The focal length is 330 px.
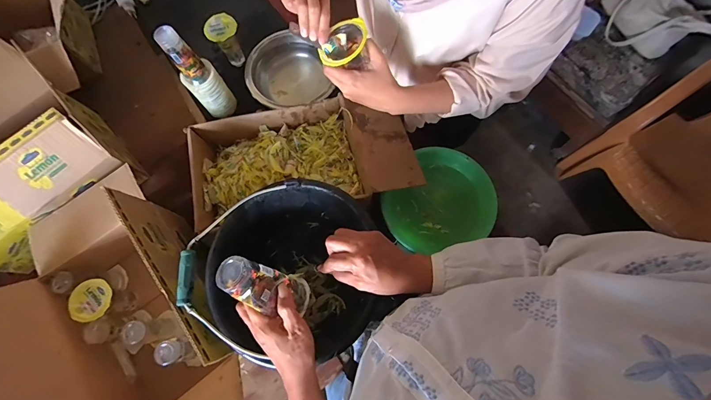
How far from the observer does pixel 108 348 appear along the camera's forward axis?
0.640m

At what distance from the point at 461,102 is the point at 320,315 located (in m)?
0.461

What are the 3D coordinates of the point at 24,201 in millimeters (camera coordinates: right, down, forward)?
(-631, 3, 635)

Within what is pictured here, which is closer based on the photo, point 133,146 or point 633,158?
point 133,146

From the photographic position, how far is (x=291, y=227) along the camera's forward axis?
27.29 inches

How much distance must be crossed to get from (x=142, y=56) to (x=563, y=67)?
1406 millimetres

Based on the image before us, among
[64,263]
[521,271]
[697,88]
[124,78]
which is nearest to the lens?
[521,271]

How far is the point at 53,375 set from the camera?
21.05 inches

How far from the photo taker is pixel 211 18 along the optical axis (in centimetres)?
78.3

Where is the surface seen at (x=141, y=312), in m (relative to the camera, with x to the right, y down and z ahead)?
(-0.450, 0.235, 0.700)

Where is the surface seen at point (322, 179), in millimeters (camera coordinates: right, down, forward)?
(-70, -44, 706)

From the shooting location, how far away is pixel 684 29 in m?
1.270

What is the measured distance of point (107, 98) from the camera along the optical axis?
2.766ft

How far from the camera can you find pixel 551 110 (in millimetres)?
1357

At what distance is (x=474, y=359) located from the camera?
267mm

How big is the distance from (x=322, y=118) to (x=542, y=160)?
1.222 meters

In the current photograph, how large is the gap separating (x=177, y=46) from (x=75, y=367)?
1.964 feet

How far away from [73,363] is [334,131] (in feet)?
2.095

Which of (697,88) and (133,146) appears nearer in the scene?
(133,146)

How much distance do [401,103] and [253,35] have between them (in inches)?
24.01

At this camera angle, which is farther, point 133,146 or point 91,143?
point 133,146

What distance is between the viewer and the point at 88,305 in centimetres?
60.1

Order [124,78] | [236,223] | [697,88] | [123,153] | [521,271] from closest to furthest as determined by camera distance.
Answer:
[521,271], [236,223], [123,153], [124,78], [697,88]
